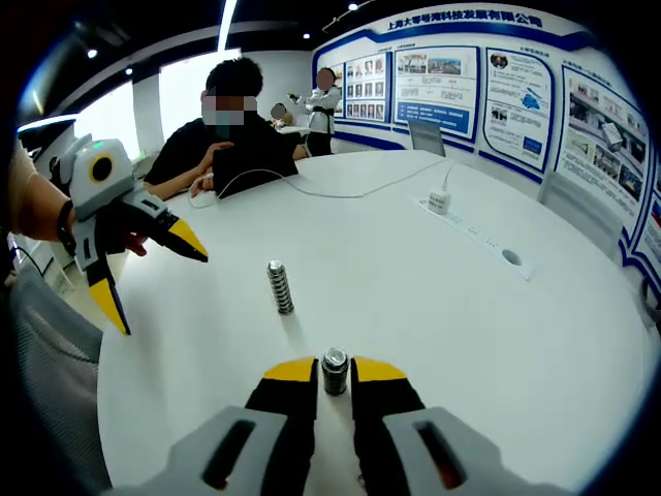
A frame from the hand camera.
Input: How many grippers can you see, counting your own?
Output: There are two grippers in view.
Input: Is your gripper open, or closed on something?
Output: Closed on something
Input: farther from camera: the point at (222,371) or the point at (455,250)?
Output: The point at (455,250).
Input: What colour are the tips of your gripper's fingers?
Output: Yellow
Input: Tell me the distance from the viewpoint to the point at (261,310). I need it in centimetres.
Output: 20.4 cm.
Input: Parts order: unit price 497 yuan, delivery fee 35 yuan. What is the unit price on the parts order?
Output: 497 yuan
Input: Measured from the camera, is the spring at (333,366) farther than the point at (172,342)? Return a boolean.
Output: False
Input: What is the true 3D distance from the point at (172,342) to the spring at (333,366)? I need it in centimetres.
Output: 17.5 cm.
